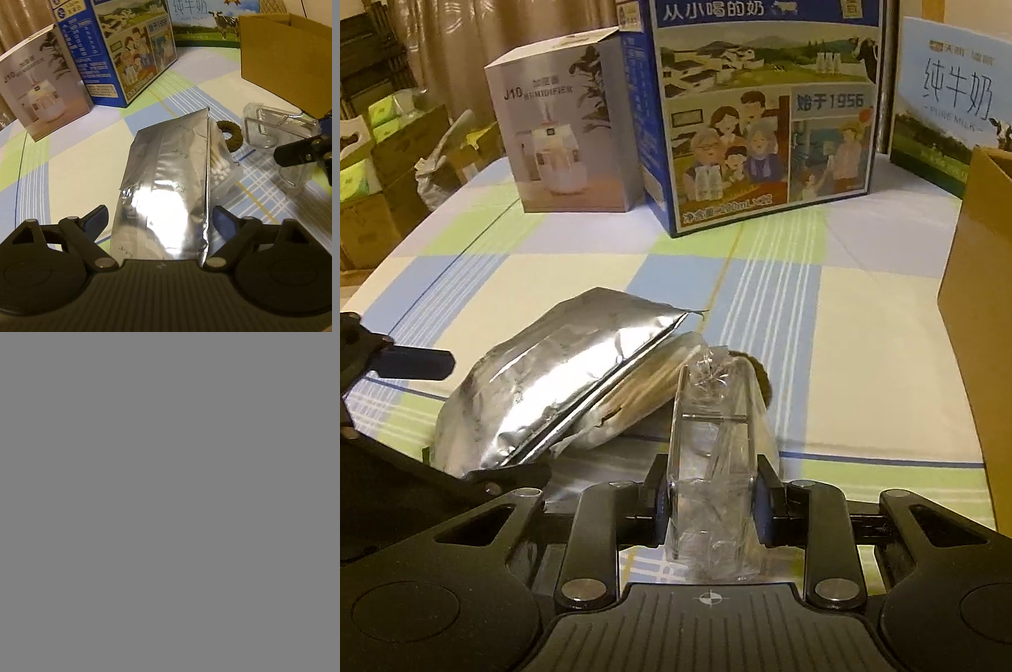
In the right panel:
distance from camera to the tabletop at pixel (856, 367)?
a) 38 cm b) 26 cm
b
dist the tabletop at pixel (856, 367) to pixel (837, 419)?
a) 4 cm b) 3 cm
a
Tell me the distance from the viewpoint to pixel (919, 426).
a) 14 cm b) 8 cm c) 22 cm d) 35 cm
c
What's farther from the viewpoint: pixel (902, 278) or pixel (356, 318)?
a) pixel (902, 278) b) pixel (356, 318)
a
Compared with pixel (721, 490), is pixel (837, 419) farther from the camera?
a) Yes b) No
a
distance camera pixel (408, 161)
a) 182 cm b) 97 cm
b
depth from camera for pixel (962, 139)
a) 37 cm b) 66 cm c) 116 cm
a
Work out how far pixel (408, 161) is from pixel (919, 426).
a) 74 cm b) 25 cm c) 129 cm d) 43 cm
c
